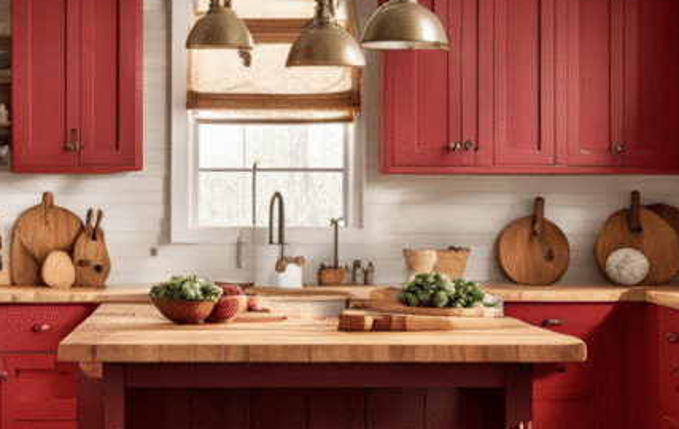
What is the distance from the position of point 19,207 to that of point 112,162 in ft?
2.04

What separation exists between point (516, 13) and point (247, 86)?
1.35 m

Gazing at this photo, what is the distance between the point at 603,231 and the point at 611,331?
73 centimetres

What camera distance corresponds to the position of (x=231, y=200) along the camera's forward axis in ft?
21.7

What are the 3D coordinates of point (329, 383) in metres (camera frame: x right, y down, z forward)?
(-0.03, 0.49, 3.75)

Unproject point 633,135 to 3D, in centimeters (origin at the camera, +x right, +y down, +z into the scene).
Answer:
(140, -37, 643)

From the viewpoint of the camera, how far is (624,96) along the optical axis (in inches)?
253

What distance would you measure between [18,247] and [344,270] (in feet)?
5.37

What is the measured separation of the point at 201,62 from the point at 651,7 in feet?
7.22

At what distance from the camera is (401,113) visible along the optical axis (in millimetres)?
6280

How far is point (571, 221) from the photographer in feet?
21.9

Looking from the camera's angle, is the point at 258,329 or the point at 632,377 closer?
the point at 258,329

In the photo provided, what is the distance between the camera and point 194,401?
4035 millimetres

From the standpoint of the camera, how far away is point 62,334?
5705 mm

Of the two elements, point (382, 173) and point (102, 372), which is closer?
point (102, 372)

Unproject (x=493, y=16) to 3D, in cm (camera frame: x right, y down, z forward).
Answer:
(73, -95, 635)

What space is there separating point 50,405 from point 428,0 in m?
2.63

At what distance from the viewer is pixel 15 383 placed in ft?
18.8

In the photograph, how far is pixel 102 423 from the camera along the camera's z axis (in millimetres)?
3903

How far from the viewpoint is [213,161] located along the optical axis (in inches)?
260
